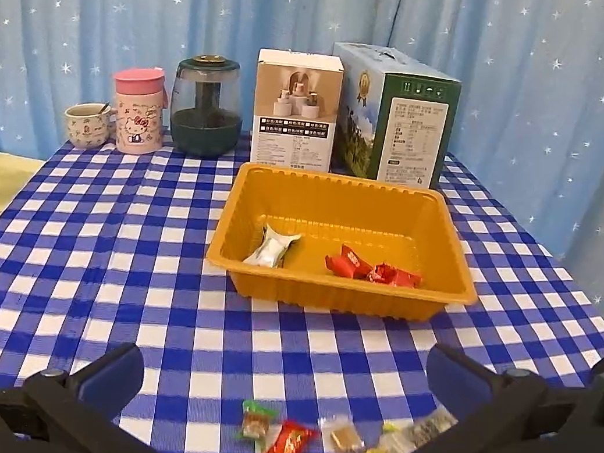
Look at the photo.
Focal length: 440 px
Operator: If you convert top-origin pixel y to y-up coordinates using y' = height - y, which has the smaller y', the small cup seen at x=86, y=125 or the white-green packet seen at x=272, y=249?
Robot: The white-green packet.
Operator: Would you need to subtract from the pink Hello Kitty mug seen at x=138, y=119's x-coordinate to reach the centre's x?
Robot: No.
Operator: Which vertical edge of the picture, left or right, is furthest from the green box seen at x=398, y=125?
Robot: Left.
Operator: Suppose the image is rotated so its left edge becomes the top edge. Would the pink Hello Kitty mug seen at x=138, y=119 be above or below the white-green packet seen at x=272, y=249?
Robot: Above.
Operator: Would someone be mistaken to describe the orange tray seen at x=448, y=245 as bigger than the small cup seen at x=86, y=125?
Robot: No.
Operator: Moving leftward in the image from the small cup seen at x=86, y=125, is the gripper heading away from or toward the dark jar seen at x=206, y=105?
Robot: Away from.
